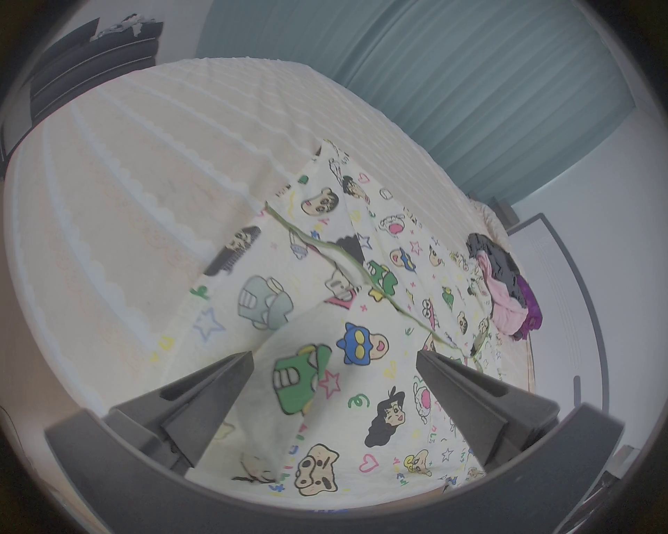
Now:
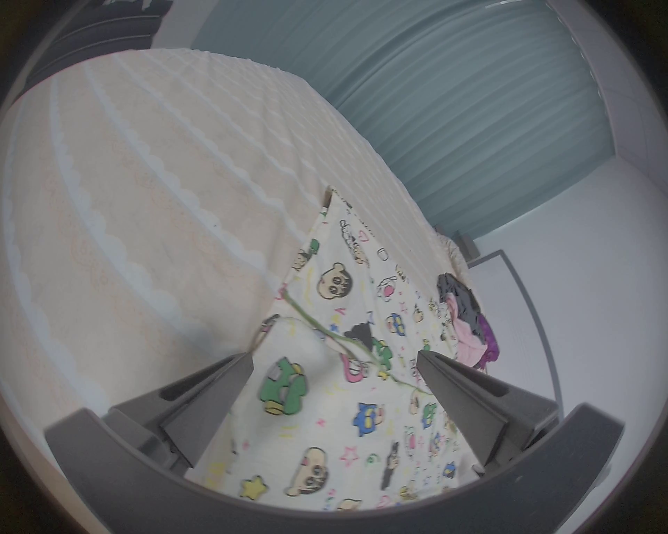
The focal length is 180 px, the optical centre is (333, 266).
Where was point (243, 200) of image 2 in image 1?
[235, 151]
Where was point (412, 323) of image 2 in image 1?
[426, 265]
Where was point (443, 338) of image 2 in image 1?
[471, 292]
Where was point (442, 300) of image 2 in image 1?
[471, 257]
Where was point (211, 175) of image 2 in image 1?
[209, 139]
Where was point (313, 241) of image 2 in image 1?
[303, 177]
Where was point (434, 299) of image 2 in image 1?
[459, 252]
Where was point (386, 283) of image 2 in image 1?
[391, 220]
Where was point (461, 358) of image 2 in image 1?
[498, 322]
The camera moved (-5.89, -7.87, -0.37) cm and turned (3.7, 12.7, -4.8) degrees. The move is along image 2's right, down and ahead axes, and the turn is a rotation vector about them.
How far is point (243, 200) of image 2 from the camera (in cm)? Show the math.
Match in image 1: (235, 151)
Lens distortion: too large to triangulate
Depth by eye ≈ 17.2 cm
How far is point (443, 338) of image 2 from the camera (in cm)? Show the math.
Match in image 1: (471, 292)
Lens distortion: too large to triangulate
Depth by eye ≈ 39.4 cm
